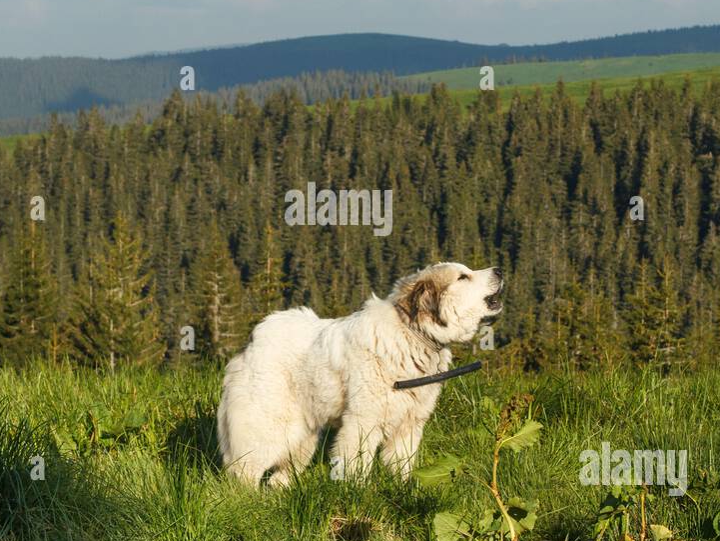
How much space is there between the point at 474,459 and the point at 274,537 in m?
1.83

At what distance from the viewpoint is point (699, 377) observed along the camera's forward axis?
977cm

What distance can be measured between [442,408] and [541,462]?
199 centimetres

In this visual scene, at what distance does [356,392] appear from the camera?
7.62 metres

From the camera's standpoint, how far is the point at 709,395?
29.3 ft

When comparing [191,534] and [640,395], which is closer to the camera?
[191,534]

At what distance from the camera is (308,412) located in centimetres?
773

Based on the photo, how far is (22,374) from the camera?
10761 mm

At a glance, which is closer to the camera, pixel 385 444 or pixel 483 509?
pixel 483 509

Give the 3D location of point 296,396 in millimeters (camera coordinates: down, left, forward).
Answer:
(912, 464, 7743)

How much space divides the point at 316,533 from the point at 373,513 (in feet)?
1.87

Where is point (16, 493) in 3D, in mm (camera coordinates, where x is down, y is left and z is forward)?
(1332, 2053, 6365)

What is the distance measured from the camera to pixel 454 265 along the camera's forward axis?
7.84m

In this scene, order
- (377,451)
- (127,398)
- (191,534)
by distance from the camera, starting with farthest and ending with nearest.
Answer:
(127,398), (377,451), (191,534)

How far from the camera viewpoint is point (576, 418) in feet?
28.0

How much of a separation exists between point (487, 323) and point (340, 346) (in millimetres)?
1171

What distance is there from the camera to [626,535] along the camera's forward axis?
5.72 m

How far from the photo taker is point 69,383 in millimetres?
9620

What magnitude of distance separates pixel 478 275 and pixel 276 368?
64.4 inches

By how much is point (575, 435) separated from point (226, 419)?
8.39 ft

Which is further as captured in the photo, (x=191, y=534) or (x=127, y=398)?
(x=127, y=398)

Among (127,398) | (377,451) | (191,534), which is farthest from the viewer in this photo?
(127,398)

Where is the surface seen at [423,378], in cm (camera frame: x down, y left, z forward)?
(77, -46, 766)
